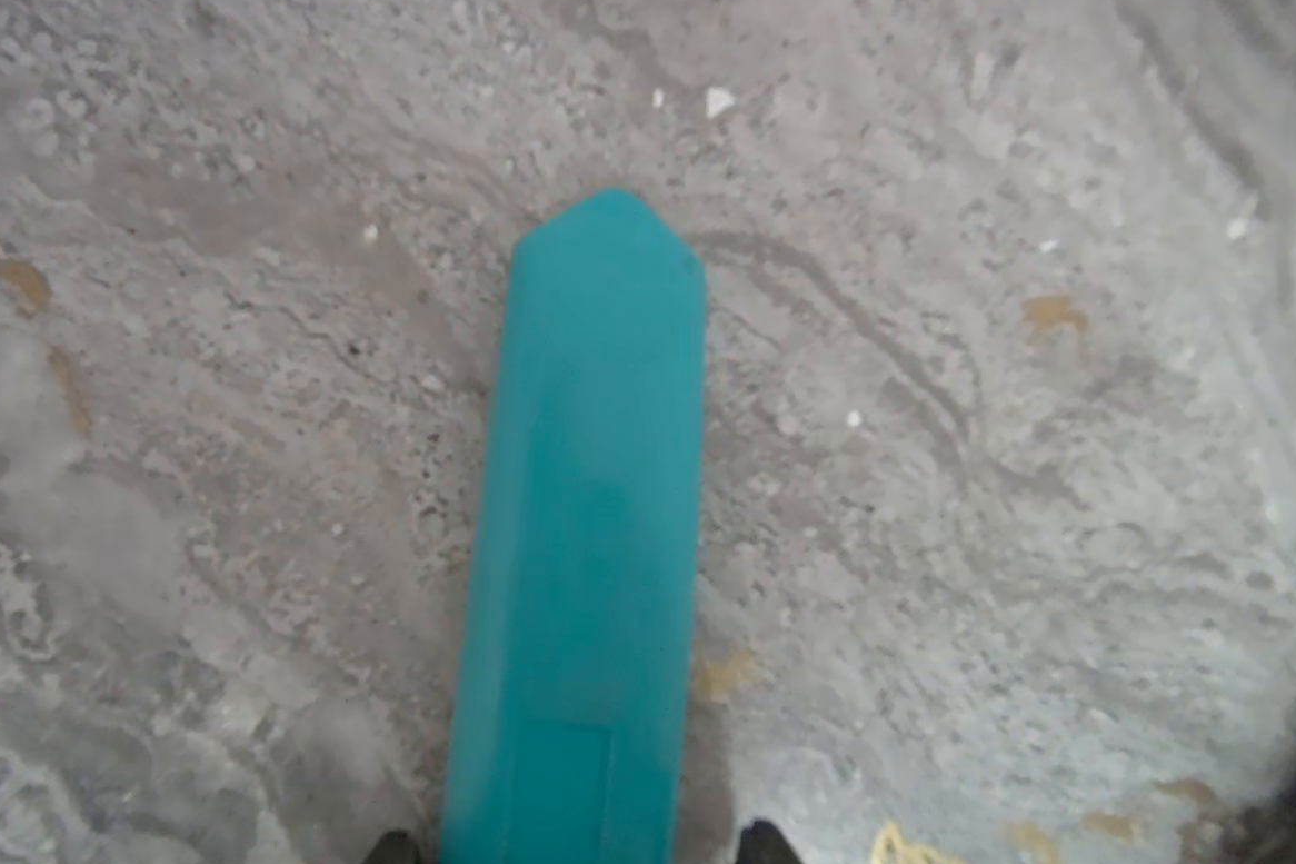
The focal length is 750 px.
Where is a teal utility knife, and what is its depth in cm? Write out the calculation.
Position in the image: (588, 508)
Opposite edges: (464, 636), (690, 653)
Span in pixels = sqrt((690 - 464)^2 + (653 - 636)^2) = 227 px
True span ≈ 2.6 cm
Distance from the camera = focal length * true span / span in pixels = 750 * 2.6 / 227 = 8.6 cm
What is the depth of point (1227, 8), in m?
0.098
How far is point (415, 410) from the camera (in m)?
0.095
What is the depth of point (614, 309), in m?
0.087
